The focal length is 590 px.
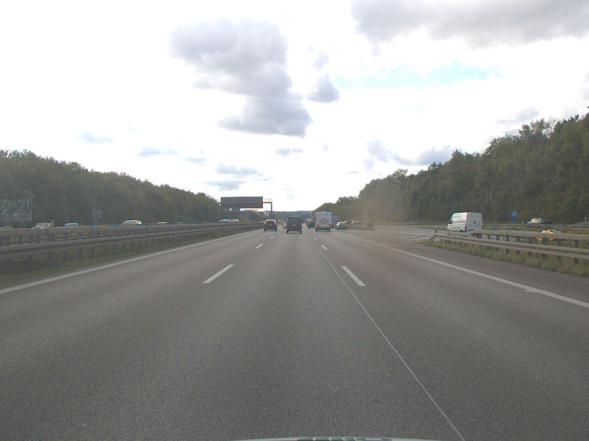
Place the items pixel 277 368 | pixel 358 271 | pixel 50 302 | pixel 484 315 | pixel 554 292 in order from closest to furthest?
pixel 277 368 < pixel 484 315 < pixel 50 302 < pixel 554 292 < pixel 358 271

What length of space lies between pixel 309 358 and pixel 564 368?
272 cm

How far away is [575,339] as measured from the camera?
307 inches

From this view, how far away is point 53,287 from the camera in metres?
13.3

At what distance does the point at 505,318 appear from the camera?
946cm

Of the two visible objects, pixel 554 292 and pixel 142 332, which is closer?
pixel 142 332

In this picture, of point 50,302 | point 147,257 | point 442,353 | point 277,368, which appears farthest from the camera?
point 147,257

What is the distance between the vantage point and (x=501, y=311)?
10.1 metres

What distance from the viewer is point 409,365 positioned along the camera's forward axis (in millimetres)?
6380

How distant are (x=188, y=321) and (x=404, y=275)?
909 cm

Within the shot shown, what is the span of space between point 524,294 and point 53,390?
33.6 feet

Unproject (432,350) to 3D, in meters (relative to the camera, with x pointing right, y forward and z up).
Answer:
(1.67, 7.14, -1.50)

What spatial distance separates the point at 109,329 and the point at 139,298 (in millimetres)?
3118

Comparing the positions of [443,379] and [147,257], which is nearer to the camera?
[443,379]

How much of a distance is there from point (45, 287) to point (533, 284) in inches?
455

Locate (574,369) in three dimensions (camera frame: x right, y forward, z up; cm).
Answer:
(297, 623, -151)

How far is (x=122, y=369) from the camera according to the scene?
6134mm

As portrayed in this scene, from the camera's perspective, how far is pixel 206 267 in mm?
18796

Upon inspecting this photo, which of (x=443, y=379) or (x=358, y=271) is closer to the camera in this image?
(x=443, y=379)

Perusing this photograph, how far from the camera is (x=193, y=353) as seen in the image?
22.7 feet

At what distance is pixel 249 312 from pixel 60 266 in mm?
10120

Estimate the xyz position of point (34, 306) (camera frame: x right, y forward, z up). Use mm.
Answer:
(-4540, 10525, -1434)

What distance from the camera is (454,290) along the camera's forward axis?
1337cm
